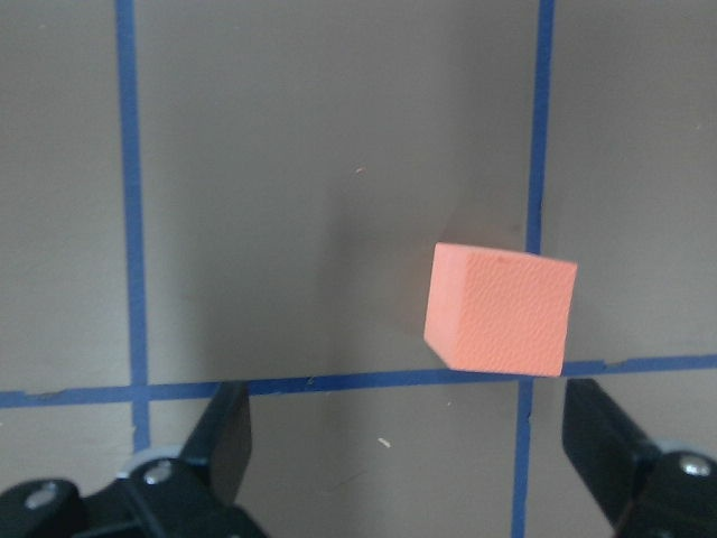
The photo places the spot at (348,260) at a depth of 31.6 centimeters.
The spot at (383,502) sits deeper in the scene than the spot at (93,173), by 4.4 centimeters.
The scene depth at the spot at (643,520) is 7.9 centimeters.
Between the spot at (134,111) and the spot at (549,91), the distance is 24.4 centimeters.
